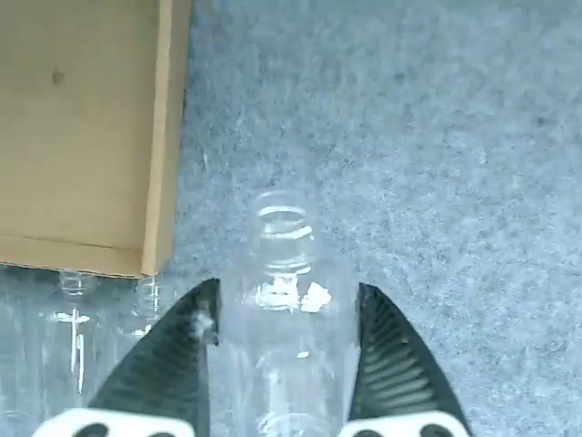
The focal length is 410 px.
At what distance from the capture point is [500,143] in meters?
0.237

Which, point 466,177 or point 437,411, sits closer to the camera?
point 437,411

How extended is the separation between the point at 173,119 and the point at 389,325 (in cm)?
15.0

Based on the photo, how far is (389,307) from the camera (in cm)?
11.3

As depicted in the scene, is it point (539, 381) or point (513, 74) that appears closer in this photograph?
point (513, 74)

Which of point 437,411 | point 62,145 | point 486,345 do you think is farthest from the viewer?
point 486,345

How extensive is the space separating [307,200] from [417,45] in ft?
0.343

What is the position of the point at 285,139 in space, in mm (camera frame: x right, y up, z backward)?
(-9, 45, -233)

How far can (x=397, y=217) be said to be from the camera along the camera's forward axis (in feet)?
0.795

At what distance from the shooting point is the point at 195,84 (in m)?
0.226

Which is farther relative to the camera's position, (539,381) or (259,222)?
(539,381)

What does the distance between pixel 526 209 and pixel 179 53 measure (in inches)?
8.37

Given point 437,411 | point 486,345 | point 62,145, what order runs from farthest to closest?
1. point 486,345
2. point 62,145
3. point 437,411

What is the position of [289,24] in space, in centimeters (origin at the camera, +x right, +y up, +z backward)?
(-0.6, 10.5, -22.2)

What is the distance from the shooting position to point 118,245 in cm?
23.7

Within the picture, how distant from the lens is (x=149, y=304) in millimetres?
246

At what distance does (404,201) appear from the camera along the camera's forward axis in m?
0.241

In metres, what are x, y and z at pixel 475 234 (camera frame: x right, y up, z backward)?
(0.104, -0.009, -0.246)

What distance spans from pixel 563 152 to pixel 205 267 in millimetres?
220

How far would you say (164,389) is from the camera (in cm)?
8.4

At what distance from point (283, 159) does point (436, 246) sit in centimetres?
10.5

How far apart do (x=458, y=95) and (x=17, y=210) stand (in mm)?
258

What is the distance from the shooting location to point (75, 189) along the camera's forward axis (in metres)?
0.233
